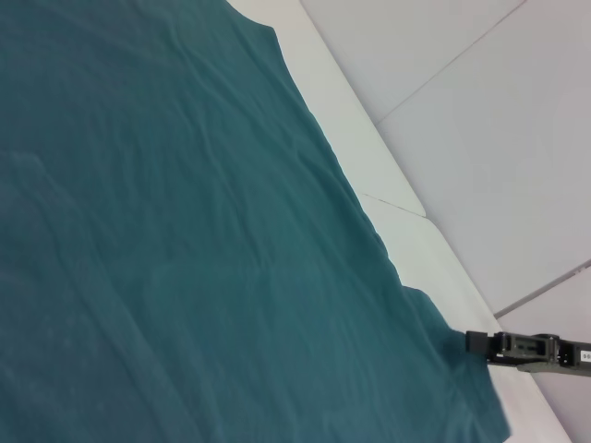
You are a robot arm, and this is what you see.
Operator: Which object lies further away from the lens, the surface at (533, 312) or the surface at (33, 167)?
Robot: surface at (533, 312)
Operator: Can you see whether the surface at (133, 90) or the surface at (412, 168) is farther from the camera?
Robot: surface at (412, 168)
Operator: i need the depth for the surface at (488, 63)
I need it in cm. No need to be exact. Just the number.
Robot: 86
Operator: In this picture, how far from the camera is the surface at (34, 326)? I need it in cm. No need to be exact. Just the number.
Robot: 24
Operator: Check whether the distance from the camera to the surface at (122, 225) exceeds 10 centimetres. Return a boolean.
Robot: true
